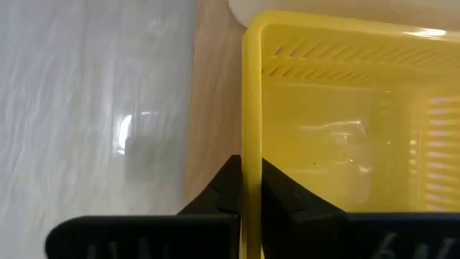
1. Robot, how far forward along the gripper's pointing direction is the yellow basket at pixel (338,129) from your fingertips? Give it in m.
0.076 metres more.
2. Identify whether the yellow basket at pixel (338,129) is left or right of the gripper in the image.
right
